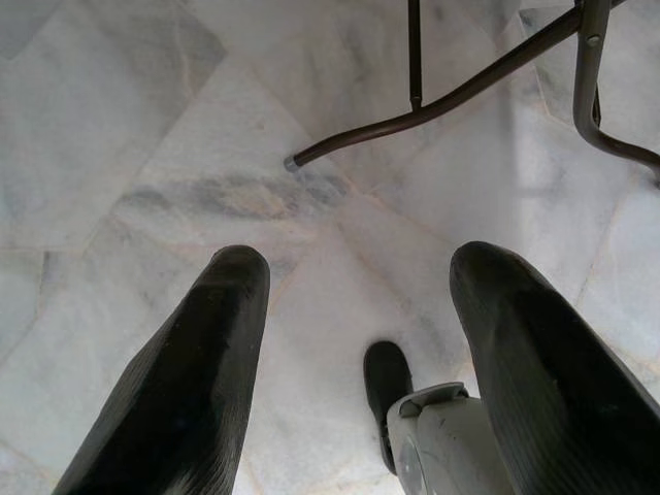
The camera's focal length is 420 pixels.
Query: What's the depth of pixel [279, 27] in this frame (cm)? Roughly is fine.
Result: 76
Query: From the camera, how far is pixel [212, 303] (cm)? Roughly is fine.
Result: 7
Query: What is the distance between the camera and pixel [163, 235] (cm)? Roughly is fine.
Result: 70
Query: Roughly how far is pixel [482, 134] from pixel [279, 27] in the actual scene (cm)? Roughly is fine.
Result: 41
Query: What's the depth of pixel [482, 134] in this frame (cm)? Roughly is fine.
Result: 71
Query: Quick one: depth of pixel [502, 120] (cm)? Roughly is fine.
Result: 71
